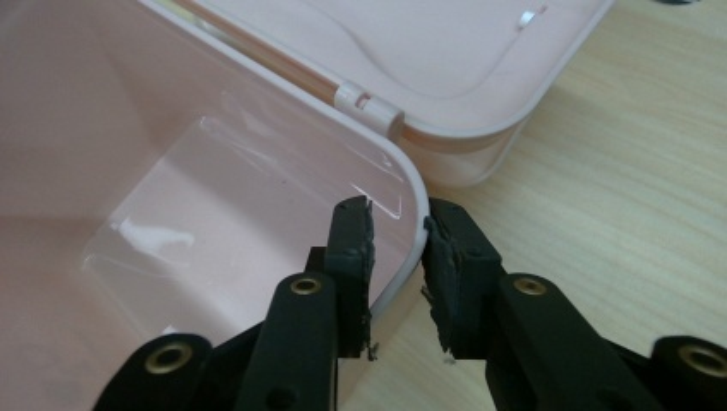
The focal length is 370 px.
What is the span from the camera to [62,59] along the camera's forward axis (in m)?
0.193

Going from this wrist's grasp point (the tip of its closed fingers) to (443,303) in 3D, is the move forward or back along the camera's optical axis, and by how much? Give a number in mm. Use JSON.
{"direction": "back", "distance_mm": 29}

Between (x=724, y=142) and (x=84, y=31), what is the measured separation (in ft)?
1.150

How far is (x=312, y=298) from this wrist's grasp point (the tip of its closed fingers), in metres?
0.050

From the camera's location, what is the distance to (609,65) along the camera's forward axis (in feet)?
0.759

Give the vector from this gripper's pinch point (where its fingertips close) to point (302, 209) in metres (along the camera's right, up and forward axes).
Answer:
(-0.047, 0.003, 0.125)

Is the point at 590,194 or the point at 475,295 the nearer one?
the point at 475,295

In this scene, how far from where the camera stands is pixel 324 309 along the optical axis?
65mm

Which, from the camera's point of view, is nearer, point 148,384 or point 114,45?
point 148,384

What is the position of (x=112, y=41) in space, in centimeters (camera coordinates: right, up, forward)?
(-13.9, 9.1, 20.6)

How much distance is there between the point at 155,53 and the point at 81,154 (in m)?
0.078

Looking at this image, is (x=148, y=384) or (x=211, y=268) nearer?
(x=148, y=384)

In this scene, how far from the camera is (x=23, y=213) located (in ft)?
0.704

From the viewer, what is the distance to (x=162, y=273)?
242 mm

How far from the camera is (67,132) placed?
21.3cm

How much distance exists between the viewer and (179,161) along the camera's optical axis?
0.267 m

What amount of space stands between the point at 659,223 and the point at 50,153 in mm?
339

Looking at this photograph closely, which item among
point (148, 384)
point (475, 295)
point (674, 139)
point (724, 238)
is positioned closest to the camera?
point (148, 384)

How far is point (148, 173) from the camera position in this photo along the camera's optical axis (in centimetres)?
26.8

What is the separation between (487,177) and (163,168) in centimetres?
22.2

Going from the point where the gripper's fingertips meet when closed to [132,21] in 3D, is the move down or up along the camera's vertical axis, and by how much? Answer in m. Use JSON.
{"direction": "up", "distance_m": 0.103}

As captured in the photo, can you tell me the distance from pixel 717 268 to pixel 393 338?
168mm

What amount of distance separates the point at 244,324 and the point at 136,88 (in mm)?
161

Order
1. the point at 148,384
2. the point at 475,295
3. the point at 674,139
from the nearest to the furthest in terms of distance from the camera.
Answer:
the point at 148,384
the point at 475,295
the point at 674,139

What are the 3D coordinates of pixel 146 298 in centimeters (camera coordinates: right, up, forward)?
(-13.9, -6.1, 23.8)

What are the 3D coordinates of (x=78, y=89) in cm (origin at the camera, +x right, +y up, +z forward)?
(-15.9, 6.4, 20.6)

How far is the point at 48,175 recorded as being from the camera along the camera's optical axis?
0.216 meters
